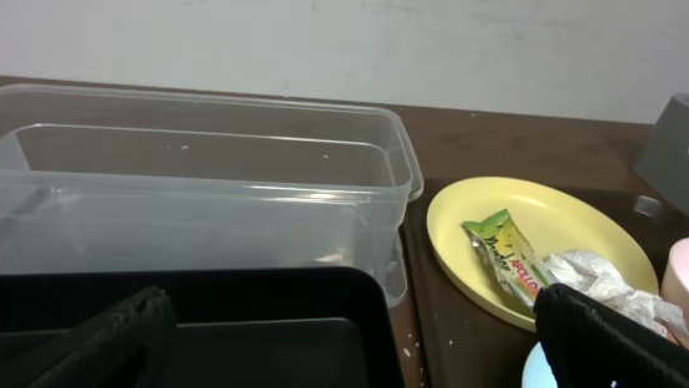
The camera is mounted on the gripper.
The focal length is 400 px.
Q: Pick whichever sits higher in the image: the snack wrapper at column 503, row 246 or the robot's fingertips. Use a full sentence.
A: In the image, the snack wrapper at column 503, row 246 appears higher than the robot's fingertips.
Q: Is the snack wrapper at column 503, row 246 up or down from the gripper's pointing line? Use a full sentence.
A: In the tool frame, the vertical direction toward the snack wrapper at column 503, row 246 is down.
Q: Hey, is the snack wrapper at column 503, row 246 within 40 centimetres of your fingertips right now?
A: yes
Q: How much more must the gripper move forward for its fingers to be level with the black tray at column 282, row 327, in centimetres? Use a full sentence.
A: Along where the gripper points, the separation between its tips and the black tray at column 282, row 327 is 12.3 centimetres.
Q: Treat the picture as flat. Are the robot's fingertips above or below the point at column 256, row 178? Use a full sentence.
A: The robot's fingertips appear below the point at column 256, row 178 in the picture.
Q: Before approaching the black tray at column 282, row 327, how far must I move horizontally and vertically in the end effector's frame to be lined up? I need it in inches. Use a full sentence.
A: The sideways and vertical offset from the gripper's axis to the black tray at column 282, row 327 is 1.9 inches to the left and 5.7 inches down.
